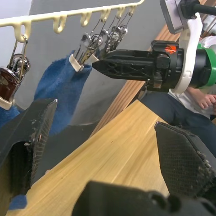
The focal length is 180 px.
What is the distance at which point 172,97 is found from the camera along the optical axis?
1.026 meters

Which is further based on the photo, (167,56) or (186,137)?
(167,56)

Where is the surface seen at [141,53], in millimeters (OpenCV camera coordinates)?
(42, -69, 226)

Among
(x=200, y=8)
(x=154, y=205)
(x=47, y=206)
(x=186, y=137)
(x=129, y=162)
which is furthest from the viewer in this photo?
(x=129, y=162)

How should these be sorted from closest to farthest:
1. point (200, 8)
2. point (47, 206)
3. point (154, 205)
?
point (154, 205)
point (200, 8)
point (47, 206)

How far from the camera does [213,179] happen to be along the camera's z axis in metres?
0.065

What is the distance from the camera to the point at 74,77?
0.733 ft

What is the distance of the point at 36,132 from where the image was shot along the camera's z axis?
0.064 m

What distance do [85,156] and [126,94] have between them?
33.6 cm

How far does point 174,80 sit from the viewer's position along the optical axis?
22.6 cm

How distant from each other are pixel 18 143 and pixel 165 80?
201mm

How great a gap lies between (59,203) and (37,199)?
0.036 meters

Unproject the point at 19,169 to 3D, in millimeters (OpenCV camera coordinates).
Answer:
(-33, 23, 64)

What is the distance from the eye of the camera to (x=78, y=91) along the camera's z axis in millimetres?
247

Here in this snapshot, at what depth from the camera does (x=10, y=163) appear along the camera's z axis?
0.059 meters

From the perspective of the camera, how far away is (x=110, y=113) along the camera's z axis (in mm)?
745

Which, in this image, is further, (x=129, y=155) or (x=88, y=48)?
(x=129, y=155)

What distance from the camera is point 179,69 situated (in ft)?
0.715

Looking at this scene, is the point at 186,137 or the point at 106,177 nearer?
the point at 186,137

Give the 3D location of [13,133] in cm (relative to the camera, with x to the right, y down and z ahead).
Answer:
(-3.5, 0.9, 6.3)

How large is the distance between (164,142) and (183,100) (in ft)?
3.254

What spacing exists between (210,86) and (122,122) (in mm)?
268
